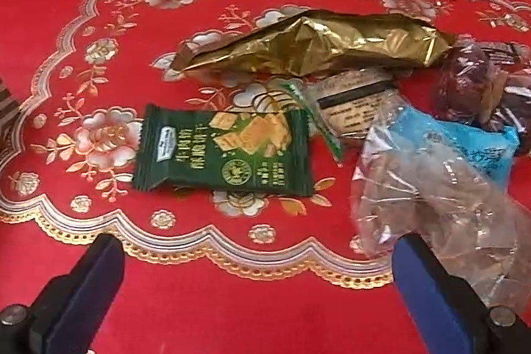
Prompt: So how far is the green cracker packet at pixel (225,153) from the gold foil bag at pixel (316,43)? A rough figure will do. Use a full sentence.
Response: The vector from the green cracker packet at pixel (225,153) to the gold foil bag has a length of 3in.

Prompt: The green cracker packet at pixel (225,153) is how far from the camera? A rough figure will do. Use a full sentence.
Response: The green cracker packet at pixel (225,153) appears at a camera distance of 8in.

Prompt: Compare the depth of the blue packet at pixel (475,146) and the gold foil bag; which is closer to the camera? Use a full sentence.
Response: Comparing the blue packet at pixel (475,146) with the gold foil bag, the nearer to the camera is the blue packet.

Prompt: How long is the green cracker packet at pixel (225,153) in actual size? A rough figure will do. Use a full sentence.
Response: Along its longest axis, the green cracker packet at pixel (225,153) measures 4in.

